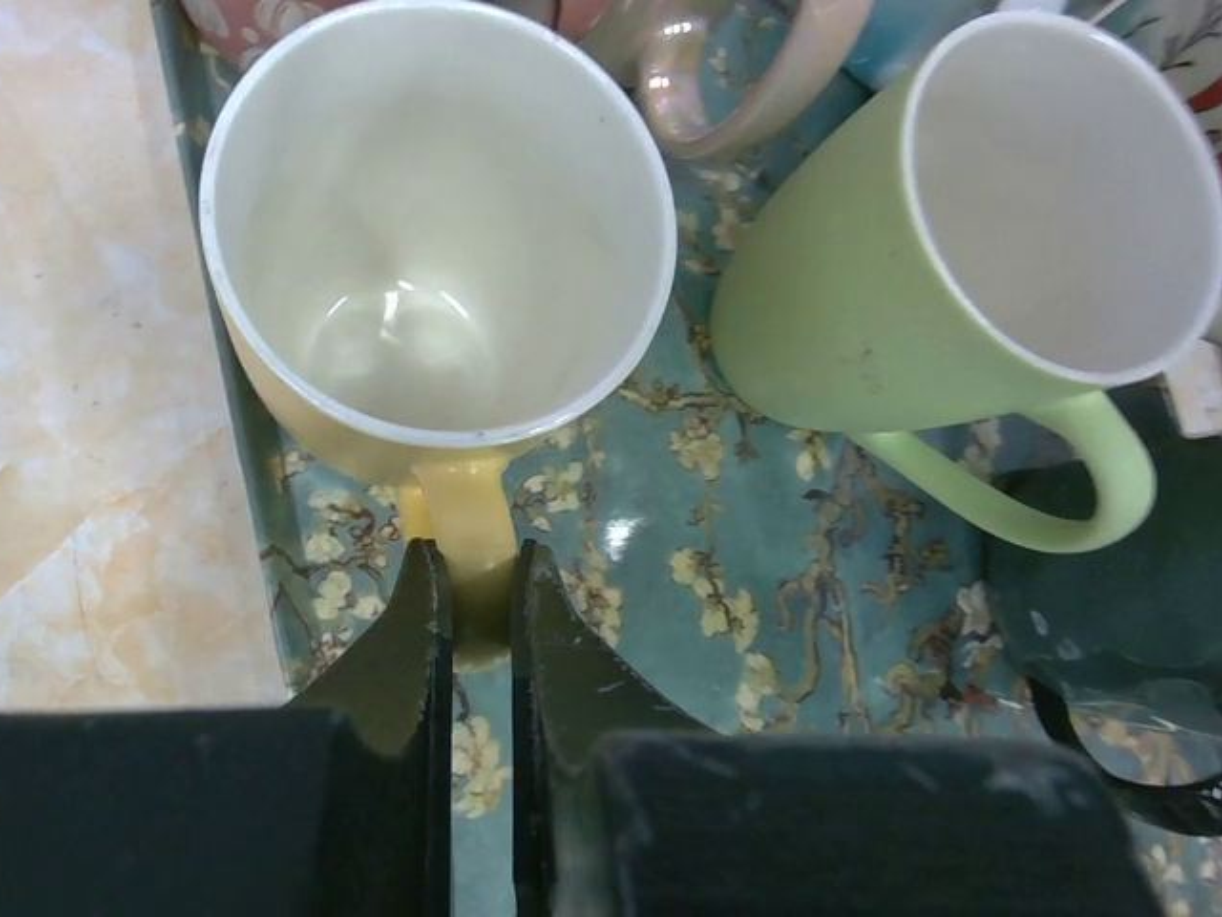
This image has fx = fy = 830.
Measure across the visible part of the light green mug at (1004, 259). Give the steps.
Actual span ≈ 8.7 cm
Endpoints: (809, 157), (1181, 353)
Span in pixels = sqrt((1181 - 809)^2 + (353 - 157)^2) = 420 px
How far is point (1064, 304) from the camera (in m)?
0.20
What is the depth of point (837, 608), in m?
0.26
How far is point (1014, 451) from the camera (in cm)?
28.0
